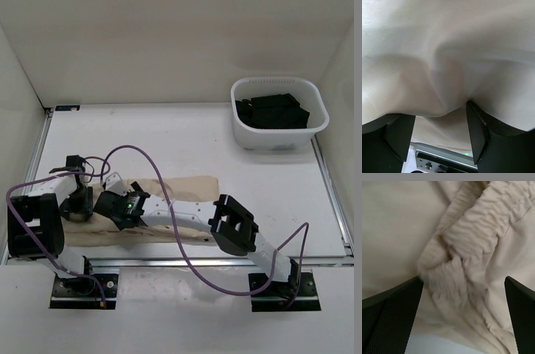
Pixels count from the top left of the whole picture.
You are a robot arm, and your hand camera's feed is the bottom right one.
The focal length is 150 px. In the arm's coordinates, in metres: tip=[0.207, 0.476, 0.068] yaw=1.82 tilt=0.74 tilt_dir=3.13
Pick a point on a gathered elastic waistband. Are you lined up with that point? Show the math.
Gathered elastic waistband: at (493, 216)
Where the gripper would land if lowered vertically: (462, 277)
Offset right in the picture ≈ 0.026 m
Offset up in the picture ≈ 0.059 m
Picture right, in the arm's axes = (cos(yaw), sin(yaw)) = (cos(1.82), sin(1.82)) = (-0.247, 0.969)
Picture up, in the arm's axes = (-sin(yaw), cos(yaw)) = (-0.969, -0.247)
Move = offset right · picture right + offset up · picture up = 0.026 · (-0.247, 0.969) + 0.059 · (-0.969, -0.247) = (-0.064, 0.011) m
Goal = tip + move = (0.207, 0.476) + (-0.064, 0.011) = (0.143, 0.487) m
Distance to move = √((-0.064)² + 0.011²) = 0.065 m
Lined up (within 0.02 m)? 0.065 ≥ 0.02, so no
